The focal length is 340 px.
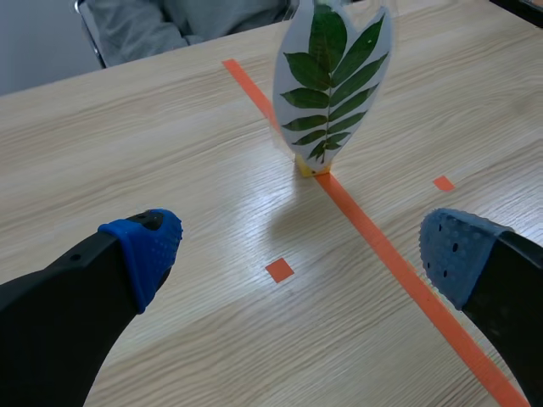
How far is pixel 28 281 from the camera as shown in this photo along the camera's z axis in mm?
65

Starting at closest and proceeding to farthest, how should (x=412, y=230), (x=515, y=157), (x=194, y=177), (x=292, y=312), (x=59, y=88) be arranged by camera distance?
(x=292, y=312) < (x=412, y=230) < (x=194, y=177) < (x=515, y=157) < (x=59, y=88)

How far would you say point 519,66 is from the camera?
507 millimetres

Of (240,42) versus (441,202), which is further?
(240,42)

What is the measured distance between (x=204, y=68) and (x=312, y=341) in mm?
406

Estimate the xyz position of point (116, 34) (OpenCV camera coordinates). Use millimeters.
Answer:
(-329, -367, 687)

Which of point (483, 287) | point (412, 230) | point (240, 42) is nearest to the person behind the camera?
point (483, 287)

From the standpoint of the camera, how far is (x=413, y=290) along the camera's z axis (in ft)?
1.01

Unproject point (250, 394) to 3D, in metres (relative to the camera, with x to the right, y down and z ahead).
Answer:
(-0.019, 0.145, 0.259)

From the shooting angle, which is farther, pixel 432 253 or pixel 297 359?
pixel 297 359

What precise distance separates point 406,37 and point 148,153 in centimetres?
45.4

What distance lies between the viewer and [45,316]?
6.6cm

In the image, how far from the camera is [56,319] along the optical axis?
6.8 cm

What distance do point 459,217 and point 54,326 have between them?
10.3cm

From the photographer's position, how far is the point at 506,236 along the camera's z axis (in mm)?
81

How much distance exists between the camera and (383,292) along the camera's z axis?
0.31m

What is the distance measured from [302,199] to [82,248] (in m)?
0.29

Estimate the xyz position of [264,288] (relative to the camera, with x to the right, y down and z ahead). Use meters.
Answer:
(-0.010, 0.072, 0.306)

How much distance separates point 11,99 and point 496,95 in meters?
0.67

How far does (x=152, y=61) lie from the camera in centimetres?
49.6

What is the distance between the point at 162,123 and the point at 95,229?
0.16 m

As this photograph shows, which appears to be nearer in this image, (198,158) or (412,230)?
(412,230)

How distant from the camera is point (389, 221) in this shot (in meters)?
0.35
